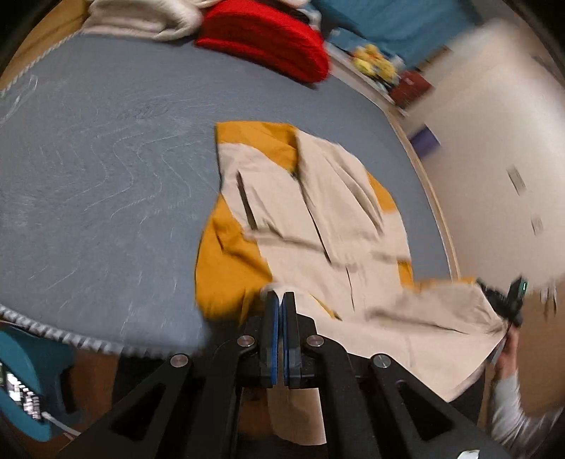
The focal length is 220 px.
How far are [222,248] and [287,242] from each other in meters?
0.108

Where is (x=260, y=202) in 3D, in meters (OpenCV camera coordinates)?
(-0.033, -0.060, 0.346)

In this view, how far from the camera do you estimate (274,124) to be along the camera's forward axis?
456 mm

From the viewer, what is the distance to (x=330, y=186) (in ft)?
1.402

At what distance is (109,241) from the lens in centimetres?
22.5

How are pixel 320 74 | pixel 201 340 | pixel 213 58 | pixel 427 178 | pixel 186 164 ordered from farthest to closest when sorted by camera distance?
pixel 427 178
pixel 320 74
pixel 213 58
pixel 186 164
pixel 201 340

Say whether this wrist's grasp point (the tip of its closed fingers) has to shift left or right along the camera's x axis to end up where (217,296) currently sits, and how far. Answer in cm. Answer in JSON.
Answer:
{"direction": "left", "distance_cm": 8.3}

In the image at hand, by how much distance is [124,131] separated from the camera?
28.2cm

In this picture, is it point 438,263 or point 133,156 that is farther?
point 438,263

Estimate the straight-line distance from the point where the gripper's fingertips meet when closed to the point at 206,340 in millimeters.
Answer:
182

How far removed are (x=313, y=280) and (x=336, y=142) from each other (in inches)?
19.94

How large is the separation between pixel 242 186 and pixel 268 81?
21.34 inches

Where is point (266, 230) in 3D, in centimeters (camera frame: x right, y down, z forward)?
(-2.3, -1.5, 34.0)

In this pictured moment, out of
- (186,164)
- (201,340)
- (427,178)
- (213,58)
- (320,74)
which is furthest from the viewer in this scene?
(427,178)

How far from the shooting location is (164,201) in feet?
0.952

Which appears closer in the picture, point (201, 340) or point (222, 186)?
point (201, 340)

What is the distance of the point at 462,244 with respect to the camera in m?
1.098

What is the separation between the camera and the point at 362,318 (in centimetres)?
36.9

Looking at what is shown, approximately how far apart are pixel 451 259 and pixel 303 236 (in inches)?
40.04

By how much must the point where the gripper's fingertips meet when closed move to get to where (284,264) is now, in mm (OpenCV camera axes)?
(5, 4, 208)

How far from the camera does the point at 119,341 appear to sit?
7.42 inches

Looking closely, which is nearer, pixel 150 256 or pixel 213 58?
pixel 150 256

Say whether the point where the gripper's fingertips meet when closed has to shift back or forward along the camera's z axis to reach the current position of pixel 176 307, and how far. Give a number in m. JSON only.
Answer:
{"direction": "forward", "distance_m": 0.117}

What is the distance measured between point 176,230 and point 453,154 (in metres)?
1.828

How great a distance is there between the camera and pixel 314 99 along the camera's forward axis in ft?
2.414

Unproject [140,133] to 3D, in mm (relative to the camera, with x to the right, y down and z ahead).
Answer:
(-257, -194, 300)

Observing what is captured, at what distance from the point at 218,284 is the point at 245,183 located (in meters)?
0.169
